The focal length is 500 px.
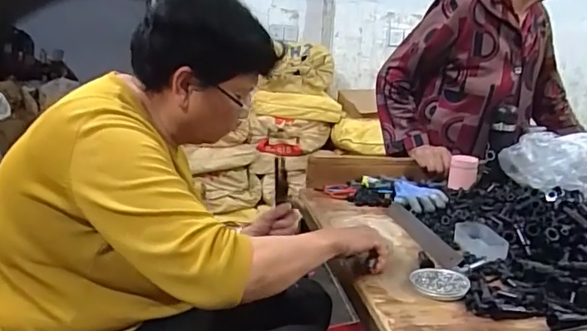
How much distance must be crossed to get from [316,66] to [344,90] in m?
0.240

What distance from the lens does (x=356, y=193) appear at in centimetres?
121.2

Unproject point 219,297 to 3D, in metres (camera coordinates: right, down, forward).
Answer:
(-0.089, 0.160, 0.612)

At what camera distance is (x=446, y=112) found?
132.5 centimetres

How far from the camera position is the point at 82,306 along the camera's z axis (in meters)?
0.727

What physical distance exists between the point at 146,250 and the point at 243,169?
5.587 ft

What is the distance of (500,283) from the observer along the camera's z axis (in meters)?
0.795

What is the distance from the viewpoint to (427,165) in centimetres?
125.3

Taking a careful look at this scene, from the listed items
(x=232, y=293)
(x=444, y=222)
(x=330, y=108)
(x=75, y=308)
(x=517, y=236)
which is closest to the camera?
(x=232, y=293)

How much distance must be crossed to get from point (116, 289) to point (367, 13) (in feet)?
6.912

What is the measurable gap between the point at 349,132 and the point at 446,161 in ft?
3.299

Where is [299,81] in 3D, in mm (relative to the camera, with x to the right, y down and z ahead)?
(29, -386, 2327)

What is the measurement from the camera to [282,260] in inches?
25.87

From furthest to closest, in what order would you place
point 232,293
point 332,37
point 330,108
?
point 332,37, point 330,108, point 232,293

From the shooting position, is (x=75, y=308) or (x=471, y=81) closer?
(x=75, y=308)

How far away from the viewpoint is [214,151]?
2.327 meters

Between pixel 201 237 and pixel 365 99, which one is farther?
pixel 365 99

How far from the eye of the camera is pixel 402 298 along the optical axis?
747 mm

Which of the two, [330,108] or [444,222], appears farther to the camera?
[330,108]

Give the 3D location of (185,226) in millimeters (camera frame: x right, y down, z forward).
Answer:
(-135, 77, 631)

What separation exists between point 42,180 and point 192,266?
271 mm

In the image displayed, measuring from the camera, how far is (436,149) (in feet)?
4.125

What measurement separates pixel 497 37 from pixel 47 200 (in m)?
1.065
